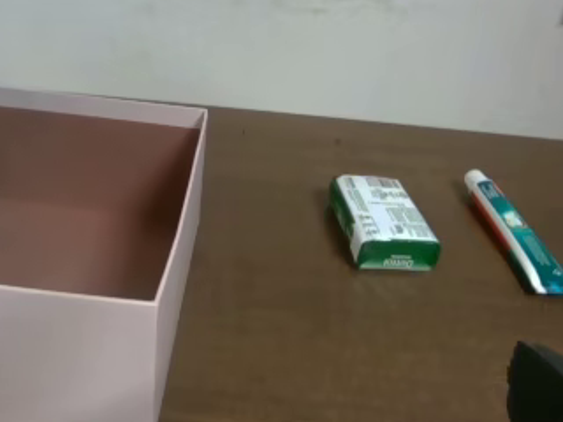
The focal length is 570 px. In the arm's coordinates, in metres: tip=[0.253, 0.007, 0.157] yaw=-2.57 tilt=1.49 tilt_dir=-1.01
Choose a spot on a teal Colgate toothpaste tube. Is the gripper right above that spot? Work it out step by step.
Teal Colgate toothpaste tube: at (537, 268)
Spot straight below the gripper: below the picture
Gap right in the picture ≈ 0.242 m
Gap up in the picture ≈ 0.247 m
Picture right, in the arm's axes = (cos(yaw), sin(yaw)) = (cos(-2.57), sin(-2.57)) = (-0.841, -0.541)
Picture up, in the arm's axes = (-sin(yaw), cos(yaw)) = (0.541, -0.841)
Move = gap right * picture right + gap up * picture up = 0.242 * (-0.841, -0.541) + 0.247 * (0.541, -0.841) = (-0.070, -0.339) m
Goal = tip + move = (0.253, 0.007) + (-0.070, -0.339) = (0.183, -0.332) m
Distance to move = sqrt((-0.070)^2 + (-0.339)^2) = 0.346 m
Lined up (within 0.02 m)? 0.346 >= 0.02, so no
